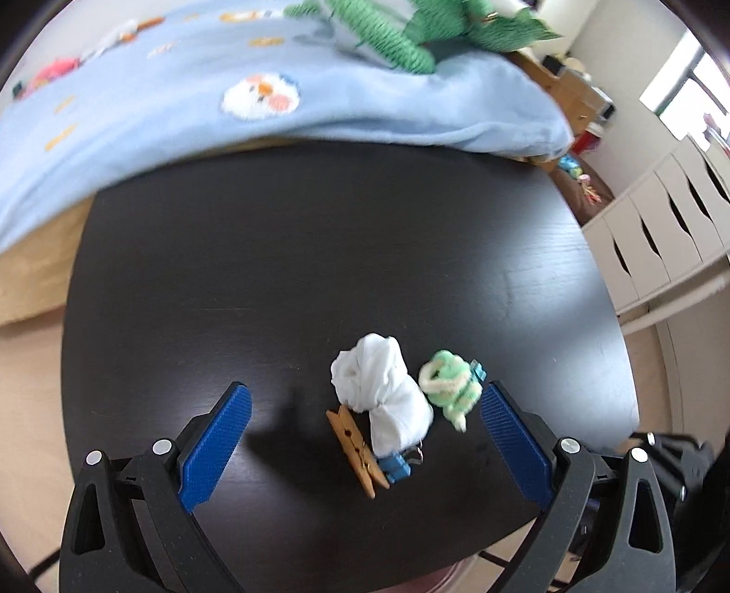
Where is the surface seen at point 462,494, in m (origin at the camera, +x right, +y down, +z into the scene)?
(0.068, 0.138, 0.156)

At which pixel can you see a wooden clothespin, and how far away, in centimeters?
[358, 453], 14.8 centimeters

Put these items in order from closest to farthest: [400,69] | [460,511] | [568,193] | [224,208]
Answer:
[460,511] < [224,208] < [400,69] < [568,193]

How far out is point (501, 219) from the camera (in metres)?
0.26

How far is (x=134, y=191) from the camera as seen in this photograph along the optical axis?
201mm

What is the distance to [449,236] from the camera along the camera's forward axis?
9.38 inches

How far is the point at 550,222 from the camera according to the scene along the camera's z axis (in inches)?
11.23

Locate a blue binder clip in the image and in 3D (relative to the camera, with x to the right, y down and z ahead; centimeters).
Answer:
(396, 467), at (2.0, 10.5, 15.1)

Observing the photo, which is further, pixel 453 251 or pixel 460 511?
pixel 453 251

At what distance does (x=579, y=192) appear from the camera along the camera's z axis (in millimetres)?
874

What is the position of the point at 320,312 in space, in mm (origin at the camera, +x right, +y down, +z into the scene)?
(-30, 11, 191)

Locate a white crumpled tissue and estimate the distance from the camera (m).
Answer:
[386,393], 0.145 m

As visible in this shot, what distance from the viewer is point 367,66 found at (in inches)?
10.10

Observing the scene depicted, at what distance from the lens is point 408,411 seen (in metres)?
0.14

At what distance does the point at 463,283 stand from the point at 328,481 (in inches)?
6.97

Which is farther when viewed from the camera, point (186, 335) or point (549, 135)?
point (549, 135)

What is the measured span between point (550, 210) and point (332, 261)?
0.946 ft

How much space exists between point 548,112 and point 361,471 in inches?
17.74

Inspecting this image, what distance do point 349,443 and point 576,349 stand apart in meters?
0.23

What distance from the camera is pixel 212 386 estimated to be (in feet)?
0.52
